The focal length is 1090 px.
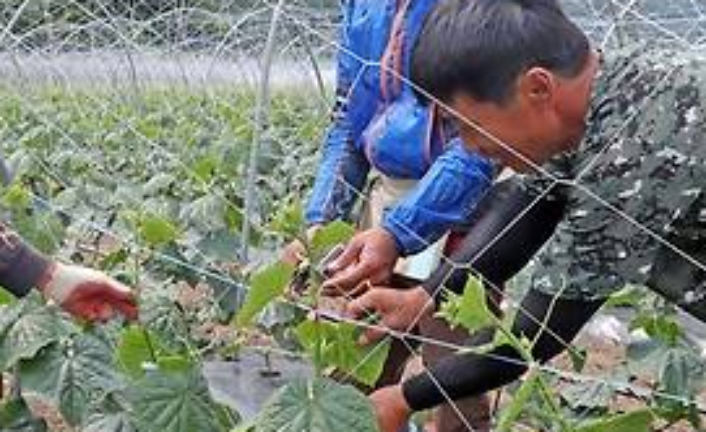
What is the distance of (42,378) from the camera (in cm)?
239

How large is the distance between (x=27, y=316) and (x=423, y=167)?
1040 millimetres

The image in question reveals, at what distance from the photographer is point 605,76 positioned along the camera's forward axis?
5.70 ft

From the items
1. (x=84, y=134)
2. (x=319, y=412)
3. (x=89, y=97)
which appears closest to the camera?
(x=319, y=412)

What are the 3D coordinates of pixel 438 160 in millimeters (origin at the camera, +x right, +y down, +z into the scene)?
(194, -127, 2505)

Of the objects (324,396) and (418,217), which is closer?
(324,396)

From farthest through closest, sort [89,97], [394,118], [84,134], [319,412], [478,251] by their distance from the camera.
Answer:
[89,97] → [84,134] → [394,118] → [478,251] → [319,412]

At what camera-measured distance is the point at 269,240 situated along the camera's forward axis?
13.5 feet

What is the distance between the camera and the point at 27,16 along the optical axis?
1262 cm

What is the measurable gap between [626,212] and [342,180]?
4.78 ft

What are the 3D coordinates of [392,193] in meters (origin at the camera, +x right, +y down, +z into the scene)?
(0.10, -0.06, 2.92)

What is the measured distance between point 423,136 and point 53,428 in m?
1.65

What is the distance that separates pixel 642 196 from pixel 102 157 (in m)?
6.40

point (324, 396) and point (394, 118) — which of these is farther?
point (394, 118)

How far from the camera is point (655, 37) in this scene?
6.20 meters

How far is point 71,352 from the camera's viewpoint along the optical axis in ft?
7.93

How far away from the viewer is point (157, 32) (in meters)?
12.0

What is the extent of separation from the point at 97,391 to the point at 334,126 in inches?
41.7

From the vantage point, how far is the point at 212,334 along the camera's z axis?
4323 millimetres

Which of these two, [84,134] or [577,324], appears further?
[84,134]

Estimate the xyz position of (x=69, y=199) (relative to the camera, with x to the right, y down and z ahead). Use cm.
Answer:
(-119, -7, 450)

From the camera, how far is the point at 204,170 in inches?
175

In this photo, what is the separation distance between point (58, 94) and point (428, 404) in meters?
12.8
